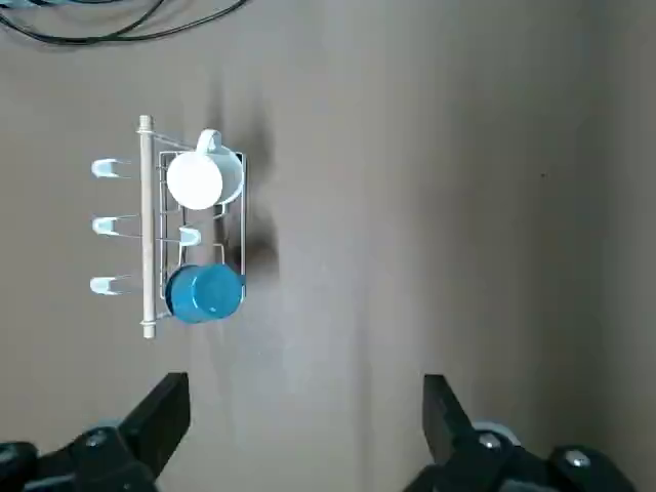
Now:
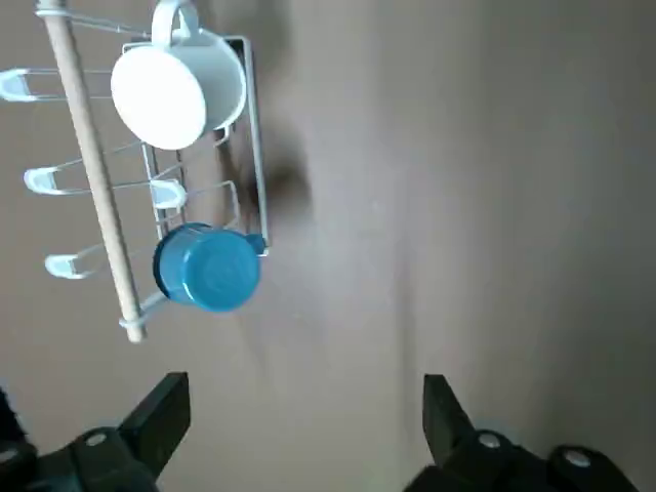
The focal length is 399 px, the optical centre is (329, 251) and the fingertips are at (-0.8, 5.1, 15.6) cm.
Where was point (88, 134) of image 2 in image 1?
[149, 196]
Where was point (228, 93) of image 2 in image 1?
[234, 181]
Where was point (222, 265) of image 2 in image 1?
[217, 289]
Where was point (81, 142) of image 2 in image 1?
[143, 200]
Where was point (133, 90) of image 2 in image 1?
[181, 175]
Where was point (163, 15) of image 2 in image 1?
[205, 137]
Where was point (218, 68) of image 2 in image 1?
[231, 166]
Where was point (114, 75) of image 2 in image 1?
[170, 167]
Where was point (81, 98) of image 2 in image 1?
[149, 177]
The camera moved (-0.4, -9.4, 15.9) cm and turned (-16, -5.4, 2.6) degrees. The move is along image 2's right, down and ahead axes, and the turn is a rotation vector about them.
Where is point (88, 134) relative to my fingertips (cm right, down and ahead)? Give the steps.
In image 1: (149, 196)
Lens distortion: small
Without the rotation = (149, 196) rotated by (16, 5.4, -2.6) degrees = (176, 87)
Disparity in x = 176 - 88 = 88 px
Pixels from centre = 176 - 329 = -153 px
Depth = (focal length × move right - pixels from centre × move ahead) / disparity = (399 × (-0.4) - (-153) × 15.9) / 88 = (-159.6 - (-2432.7)) / 88 = 2273.1 / 88 = 25.8 cm
Right of the camera ≈ -15.8 cm
Down from the camera ≈ -7.7 cm
Offset = (right, down, depth) - fingertips = (-15.8, -7.7, 25.8) - (-0.8, 5.1, 15.6) = (-15.0, -12.8, 10.2) cm
Would the fingertips close on that exact spot? no
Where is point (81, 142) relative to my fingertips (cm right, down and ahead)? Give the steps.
In image 1: (143, 200)
Lens distortion: small
Without the rotation = (143, 200) rotated by (16, 5.4, -2.6) degrees = (171, 92)
Disparity in x = 171 - 81 = 90 px
Pixels from centre = 171 - 329 = -158 px
Depth = (focal length × move right - pixels from centre × move ahead) / disparity = (399 × (-0.4) - (-158) × 15.9) / 90 = (-159.6 - (-2512.2)) / 90 = 2352.6 / 90 = 26.1 cm
Right of the camera ≈ -16.4 cm
Down from the camera ≈ -7.2 cm
Offset = (right, down, depth) - fingertips = (-16.4, -7.2, 26.1) - (-0.8, 5.1, 15.6) = (-15.6, -12.3, 10.5) cm
Would the fingertips close on that exact spot? no
